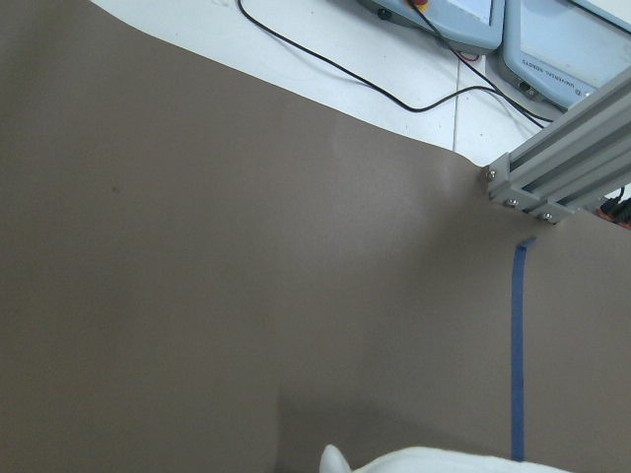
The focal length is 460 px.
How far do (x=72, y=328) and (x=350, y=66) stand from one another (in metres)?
0.399

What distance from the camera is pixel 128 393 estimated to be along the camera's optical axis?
222 millimetres

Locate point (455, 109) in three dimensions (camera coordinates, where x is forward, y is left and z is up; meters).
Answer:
(0.538, -0.163, 0.152)

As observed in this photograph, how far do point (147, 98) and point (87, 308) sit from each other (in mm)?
134

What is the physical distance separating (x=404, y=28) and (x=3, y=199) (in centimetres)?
48.9

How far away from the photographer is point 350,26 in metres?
0.532

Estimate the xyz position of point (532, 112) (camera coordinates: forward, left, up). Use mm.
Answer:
(584, -276, 161)

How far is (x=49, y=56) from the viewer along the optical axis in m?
0.271

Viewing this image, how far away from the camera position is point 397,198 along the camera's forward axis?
32.3 cm

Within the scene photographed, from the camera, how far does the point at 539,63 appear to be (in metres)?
0.591

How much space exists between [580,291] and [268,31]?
38.5 centimetres

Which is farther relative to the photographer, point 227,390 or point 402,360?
point 402,360

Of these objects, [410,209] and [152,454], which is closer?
[152,454]

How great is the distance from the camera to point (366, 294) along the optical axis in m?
0.287

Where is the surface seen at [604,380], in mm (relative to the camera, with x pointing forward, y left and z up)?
(331, -209, -103)

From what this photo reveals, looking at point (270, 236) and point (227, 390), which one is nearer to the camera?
point (227, 390)

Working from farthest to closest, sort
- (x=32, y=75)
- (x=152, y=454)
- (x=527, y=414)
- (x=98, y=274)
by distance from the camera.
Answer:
(x=527, y=414)
(x=32, y=75)
(x=98, y=274)
(x=152, y=454)

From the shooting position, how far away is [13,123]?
249mm

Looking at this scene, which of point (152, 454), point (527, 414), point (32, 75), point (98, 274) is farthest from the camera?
point (527, 414)

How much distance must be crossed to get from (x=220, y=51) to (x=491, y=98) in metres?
0.334

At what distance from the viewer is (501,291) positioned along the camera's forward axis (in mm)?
326

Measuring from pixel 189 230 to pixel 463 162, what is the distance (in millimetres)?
217

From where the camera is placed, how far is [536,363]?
1.034ft
